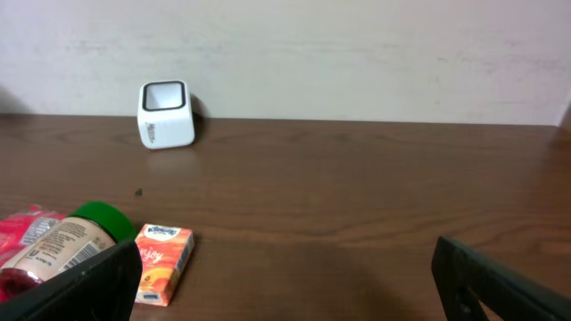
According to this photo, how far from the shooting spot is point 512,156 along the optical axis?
18.72 inches

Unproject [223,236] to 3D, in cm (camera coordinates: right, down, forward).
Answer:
(-6.7, 8.7, 32.5)

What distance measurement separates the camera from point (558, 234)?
1.075 feet

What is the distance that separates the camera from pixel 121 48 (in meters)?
0.554

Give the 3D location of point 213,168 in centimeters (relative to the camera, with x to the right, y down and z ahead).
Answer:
(-10.7, 1.3, 44.6)

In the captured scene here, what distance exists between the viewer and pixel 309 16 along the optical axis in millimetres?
505

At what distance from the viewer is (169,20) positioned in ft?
1.717

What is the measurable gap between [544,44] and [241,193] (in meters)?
0.584

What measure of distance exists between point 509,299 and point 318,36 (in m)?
0.522

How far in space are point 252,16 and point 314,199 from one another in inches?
13.61

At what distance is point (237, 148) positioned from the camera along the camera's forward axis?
1.639ft

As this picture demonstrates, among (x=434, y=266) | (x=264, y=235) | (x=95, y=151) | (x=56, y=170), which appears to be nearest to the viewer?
(x=434, y=266)

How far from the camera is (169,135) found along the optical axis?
0.489 m

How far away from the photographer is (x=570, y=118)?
22.13 inches

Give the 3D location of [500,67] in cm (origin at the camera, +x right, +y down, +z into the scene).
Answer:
(40.2, -17.0, 52.9)

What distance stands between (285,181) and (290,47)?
266 mm

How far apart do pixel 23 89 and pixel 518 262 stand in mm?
888

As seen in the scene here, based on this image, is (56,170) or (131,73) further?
(131,73)

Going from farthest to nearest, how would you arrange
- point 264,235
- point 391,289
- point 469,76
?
point 469,76, point 264,235, point 391,289

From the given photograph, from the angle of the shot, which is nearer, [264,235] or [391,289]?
[391,289]

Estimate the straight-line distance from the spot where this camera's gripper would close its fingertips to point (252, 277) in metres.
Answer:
0.203

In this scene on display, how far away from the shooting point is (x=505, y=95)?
0.555 m

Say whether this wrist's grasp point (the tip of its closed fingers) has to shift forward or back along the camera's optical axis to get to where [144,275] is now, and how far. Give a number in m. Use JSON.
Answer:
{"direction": "forward", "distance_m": 0.155}

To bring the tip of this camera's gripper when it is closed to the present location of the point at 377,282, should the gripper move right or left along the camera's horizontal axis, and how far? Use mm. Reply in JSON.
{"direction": "right", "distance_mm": 90}

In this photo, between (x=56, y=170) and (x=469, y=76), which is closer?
(x=56, y=170)

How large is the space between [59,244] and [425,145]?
52.1cm

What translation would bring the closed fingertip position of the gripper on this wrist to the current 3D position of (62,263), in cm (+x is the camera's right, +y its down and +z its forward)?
(-17.0, 4.6, 12.7)
